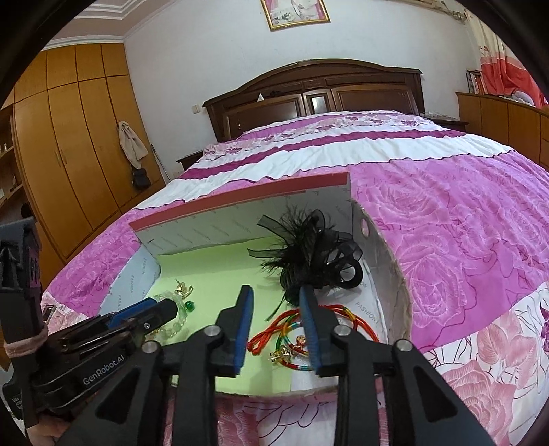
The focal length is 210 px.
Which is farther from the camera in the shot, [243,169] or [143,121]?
[143,121]

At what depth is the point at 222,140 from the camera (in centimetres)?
181.3

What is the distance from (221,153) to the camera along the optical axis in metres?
1.16

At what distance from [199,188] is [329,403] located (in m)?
0.65

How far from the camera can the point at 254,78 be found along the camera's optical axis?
58.01 inches

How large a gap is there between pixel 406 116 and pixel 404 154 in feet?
3.34

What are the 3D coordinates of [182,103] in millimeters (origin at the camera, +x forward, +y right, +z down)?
(1668, -950, -1381)

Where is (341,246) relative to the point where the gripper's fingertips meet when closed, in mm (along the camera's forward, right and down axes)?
(25, 50, -30)

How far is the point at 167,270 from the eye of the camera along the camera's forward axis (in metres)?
0.26

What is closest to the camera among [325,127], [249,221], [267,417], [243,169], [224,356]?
[224,356]

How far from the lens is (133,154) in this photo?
1687 millimetres

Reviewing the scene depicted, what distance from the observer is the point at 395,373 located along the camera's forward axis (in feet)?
0.17

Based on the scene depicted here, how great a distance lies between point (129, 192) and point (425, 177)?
7.486 feet

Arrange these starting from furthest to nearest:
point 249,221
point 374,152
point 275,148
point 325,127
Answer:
point 325,127 > point 275,148 > point 374,152 > point 249,221

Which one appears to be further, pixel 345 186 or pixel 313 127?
pixel 313 127

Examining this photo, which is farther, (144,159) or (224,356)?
(144,159)

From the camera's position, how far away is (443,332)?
10.4cm

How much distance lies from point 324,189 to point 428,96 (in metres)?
2.12

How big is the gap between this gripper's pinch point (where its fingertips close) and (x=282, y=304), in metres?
0.05

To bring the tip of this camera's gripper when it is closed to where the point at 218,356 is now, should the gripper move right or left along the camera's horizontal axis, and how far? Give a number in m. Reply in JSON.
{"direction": "left", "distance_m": 0.021}

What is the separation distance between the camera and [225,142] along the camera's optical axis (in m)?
1.35

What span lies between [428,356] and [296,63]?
78.08 inches

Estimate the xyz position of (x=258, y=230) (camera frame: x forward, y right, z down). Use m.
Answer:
(0.220, -0.017, -0.008)

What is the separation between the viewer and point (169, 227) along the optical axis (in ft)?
0.75

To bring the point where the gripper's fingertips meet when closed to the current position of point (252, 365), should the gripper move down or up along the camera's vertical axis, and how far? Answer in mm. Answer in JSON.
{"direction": "down", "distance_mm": 58}

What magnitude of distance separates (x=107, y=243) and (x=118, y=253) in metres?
0.16

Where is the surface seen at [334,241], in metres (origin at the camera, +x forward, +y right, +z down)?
(0.148, 0.043, 0.002)
